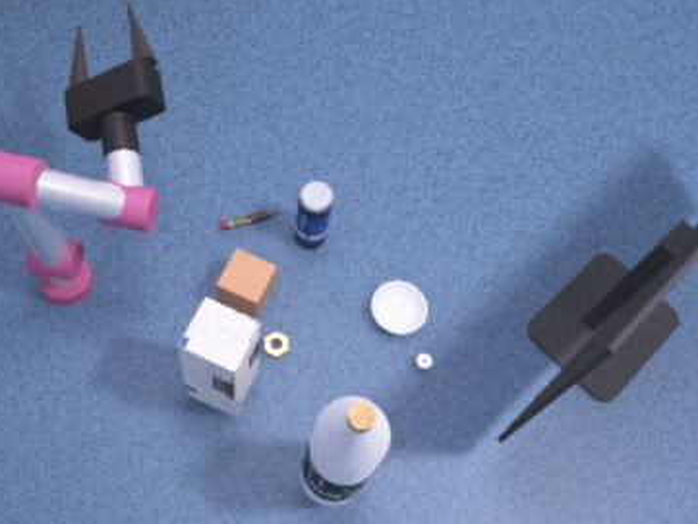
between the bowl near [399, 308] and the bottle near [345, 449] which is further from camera The bowl
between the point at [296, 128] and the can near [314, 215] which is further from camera The point at [296, 128]
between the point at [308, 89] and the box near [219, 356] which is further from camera The point at [308, 89]
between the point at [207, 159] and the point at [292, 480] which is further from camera The point at [207, 159]
